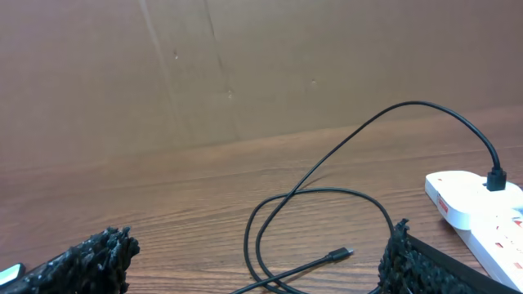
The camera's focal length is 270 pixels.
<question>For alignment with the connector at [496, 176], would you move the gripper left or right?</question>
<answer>Right.</answer>
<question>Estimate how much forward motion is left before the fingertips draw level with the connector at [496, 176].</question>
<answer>Approx. 15.1 centimeters.</answer>
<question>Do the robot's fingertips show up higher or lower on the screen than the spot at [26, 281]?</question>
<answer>Higher.</answer>
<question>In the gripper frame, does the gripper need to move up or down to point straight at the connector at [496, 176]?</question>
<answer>Down.</answer>
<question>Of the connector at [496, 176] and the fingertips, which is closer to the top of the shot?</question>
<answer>The connector at [496, 176].</answer>
